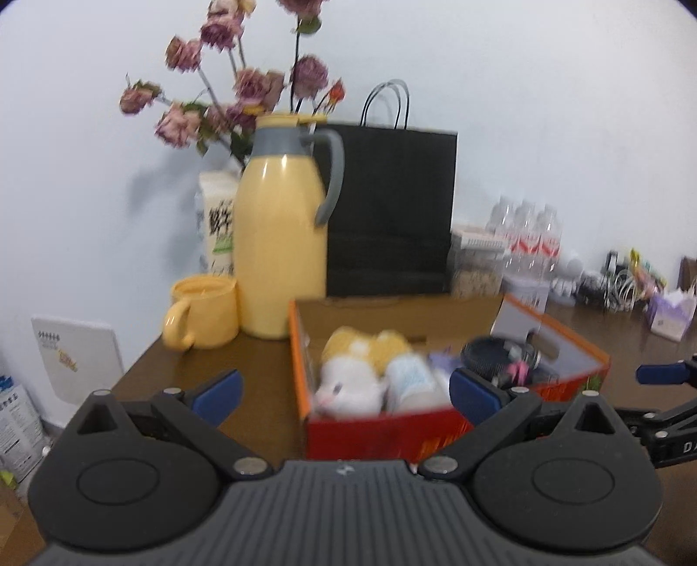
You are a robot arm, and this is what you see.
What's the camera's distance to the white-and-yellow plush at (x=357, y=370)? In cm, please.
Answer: 29.8
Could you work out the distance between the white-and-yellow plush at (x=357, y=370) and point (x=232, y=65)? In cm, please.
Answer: 65.6
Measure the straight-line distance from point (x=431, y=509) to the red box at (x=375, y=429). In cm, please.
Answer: 17.2
